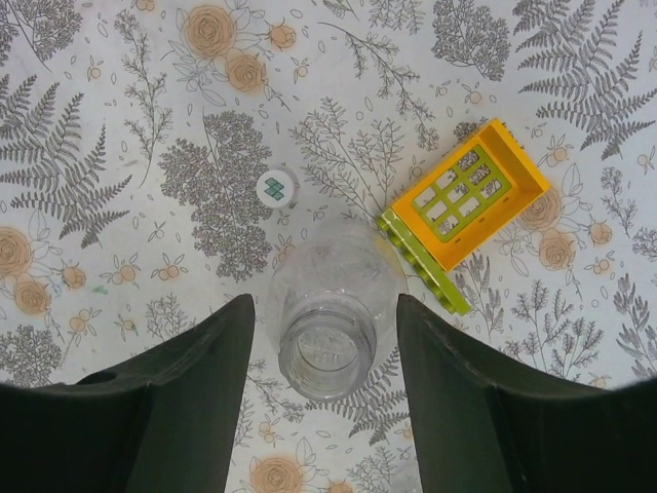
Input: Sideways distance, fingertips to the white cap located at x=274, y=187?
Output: 4.0 cm left
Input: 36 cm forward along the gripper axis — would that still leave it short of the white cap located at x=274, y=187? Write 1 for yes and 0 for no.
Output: 0
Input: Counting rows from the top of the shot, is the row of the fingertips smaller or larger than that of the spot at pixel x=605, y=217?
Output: larger
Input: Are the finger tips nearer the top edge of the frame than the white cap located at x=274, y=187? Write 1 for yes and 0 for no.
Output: 0
